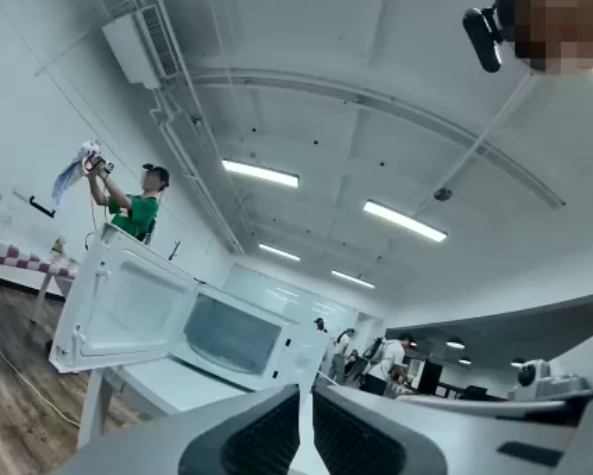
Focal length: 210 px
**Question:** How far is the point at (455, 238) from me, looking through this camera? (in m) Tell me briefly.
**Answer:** Roughly 3.28m.

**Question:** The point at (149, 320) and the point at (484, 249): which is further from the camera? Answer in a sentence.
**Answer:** The point at (484, 249) is farther.

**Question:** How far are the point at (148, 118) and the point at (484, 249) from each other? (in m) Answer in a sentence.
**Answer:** I'd say 5.64m.

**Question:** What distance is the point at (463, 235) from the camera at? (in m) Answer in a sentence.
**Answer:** Its depth is about 3.12m.

